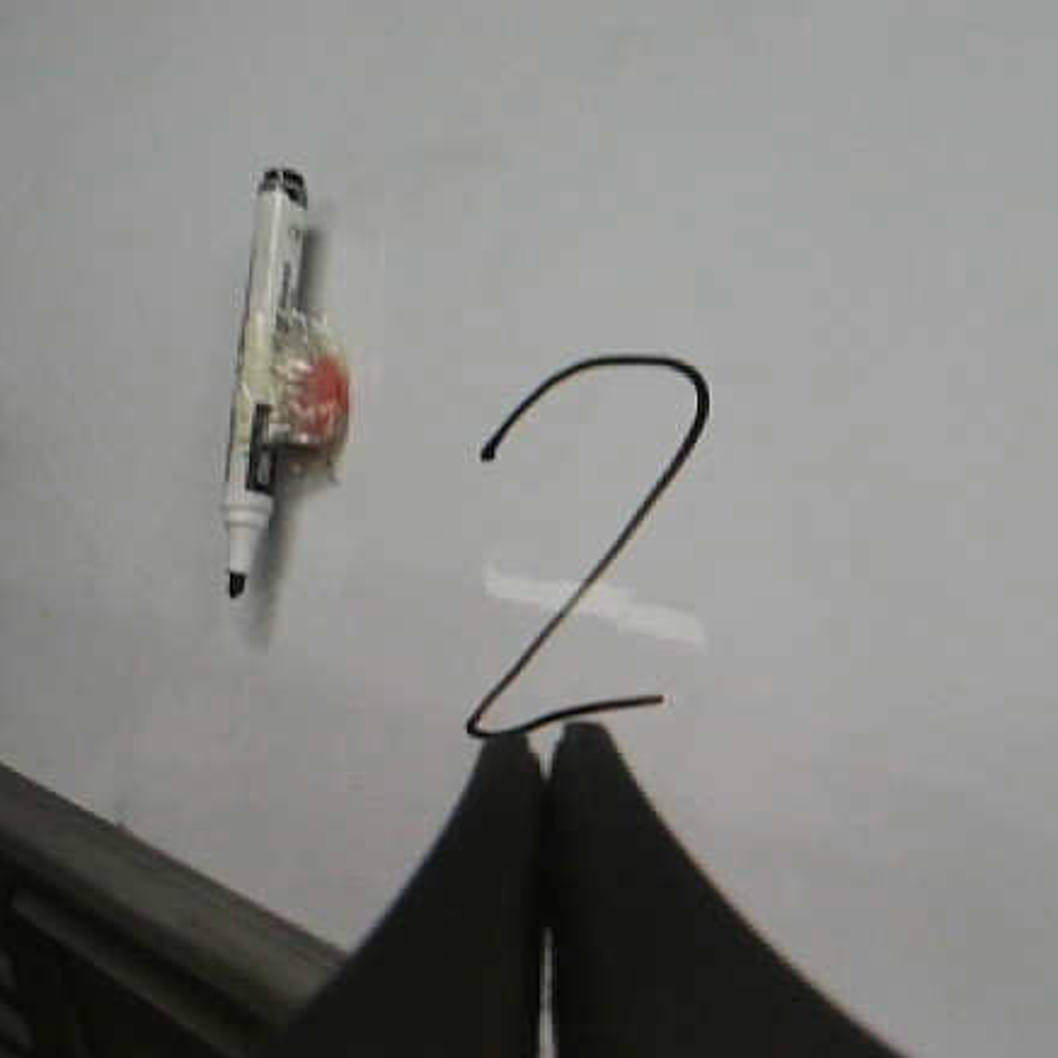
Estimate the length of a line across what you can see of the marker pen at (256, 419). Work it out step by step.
True span ≈ 13.2 cm
Edge pixels: (235, 597), (286, 171)
Apparent span = sqrt((286 - 235)^2 + (597 - 171)^2) = 429 px
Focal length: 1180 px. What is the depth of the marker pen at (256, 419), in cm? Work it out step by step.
Depth = focal length * true span / apparent span = 1180 * 13.2 / 429 = 36.3 cm
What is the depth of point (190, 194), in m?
0.44
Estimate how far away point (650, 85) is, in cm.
32.4
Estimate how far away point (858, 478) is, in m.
0.27
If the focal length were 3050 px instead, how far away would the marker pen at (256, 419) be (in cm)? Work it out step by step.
Depth = focal length * true span / apparent span = 3050 * 13.2 / 429 = 93.8 cm
